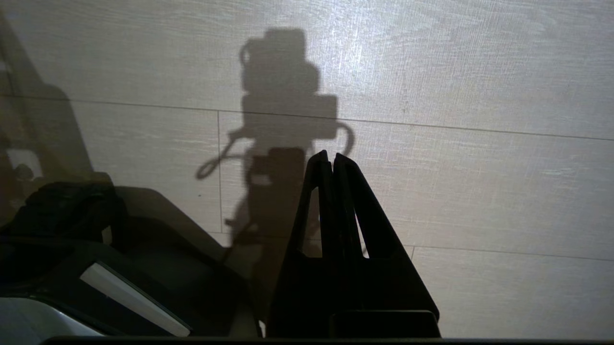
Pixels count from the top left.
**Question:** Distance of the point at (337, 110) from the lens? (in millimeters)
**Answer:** About 426 mm from the camera.

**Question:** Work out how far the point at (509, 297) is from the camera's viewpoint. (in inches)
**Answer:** Estimated at 21.1 in.

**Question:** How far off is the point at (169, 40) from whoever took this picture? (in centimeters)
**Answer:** Around 39.9 cm.

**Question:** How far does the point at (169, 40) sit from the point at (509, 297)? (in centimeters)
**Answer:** Straight line: 67.4 cm.

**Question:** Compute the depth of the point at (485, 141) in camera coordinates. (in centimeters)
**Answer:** About 43.6 cm from the camera.

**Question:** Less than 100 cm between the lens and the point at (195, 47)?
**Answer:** Yes.

